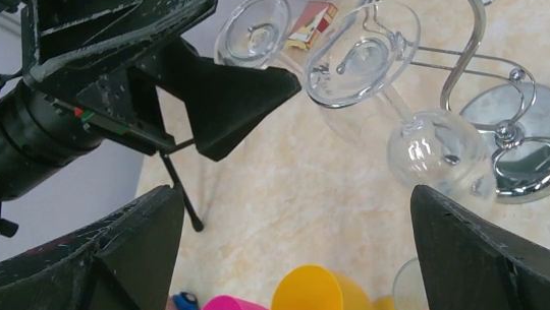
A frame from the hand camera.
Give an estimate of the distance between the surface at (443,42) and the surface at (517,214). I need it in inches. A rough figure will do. about 11 in
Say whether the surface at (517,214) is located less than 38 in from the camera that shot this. yes
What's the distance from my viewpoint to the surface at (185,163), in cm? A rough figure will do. about 94 cm
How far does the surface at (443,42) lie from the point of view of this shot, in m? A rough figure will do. about 0.62 m
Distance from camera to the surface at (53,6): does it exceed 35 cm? no
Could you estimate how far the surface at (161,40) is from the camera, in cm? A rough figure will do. about 19 cm
